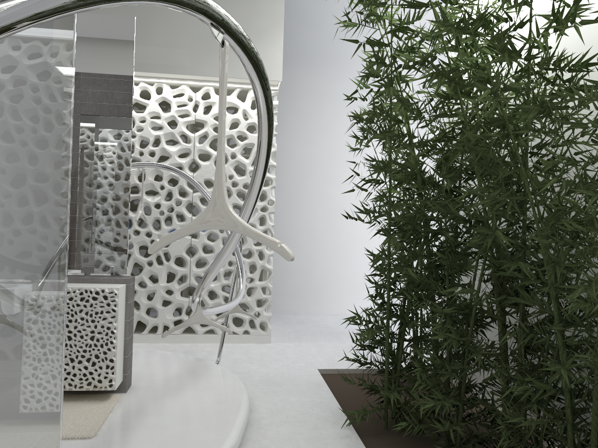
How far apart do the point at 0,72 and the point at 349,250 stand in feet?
24.5

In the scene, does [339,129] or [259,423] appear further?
[339,129]

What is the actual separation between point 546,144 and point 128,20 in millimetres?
3111

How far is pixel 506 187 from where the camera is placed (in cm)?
287

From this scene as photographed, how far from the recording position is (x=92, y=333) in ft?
11.7

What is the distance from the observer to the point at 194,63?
5856 mm

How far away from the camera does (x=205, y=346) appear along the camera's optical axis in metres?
6.05

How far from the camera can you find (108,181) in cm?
394

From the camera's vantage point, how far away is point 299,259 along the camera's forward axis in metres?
8.68

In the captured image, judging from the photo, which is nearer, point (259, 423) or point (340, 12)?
point (259, 423)

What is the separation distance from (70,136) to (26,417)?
119cm

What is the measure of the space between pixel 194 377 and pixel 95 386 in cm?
88

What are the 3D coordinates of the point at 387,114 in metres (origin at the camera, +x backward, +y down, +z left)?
(-3.41, -0.72, -0.58)

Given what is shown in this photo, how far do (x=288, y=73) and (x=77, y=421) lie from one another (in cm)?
674

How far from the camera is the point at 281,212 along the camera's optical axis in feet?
28.4

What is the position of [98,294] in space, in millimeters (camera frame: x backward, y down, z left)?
(-3806, 517, 1470)

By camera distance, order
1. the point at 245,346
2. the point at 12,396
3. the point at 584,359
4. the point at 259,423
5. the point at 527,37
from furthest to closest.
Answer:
1. the point at 245,346
2. the point at 527,37
3. the point at 259,423
4. the point at 584,359
5. the point at 12,396

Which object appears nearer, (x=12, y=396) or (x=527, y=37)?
(x=12, y=396)

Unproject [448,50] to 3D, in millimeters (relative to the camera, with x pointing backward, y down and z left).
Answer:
(-3128, -1049, -901)

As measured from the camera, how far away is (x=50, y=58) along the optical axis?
2.05 metres

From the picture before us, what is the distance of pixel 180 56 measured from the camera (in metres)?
5.84

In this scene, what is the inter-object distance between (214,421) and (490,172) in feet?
7.56

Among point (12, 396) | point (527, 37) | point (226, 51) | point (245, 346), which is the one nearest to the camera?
point (226, 51)
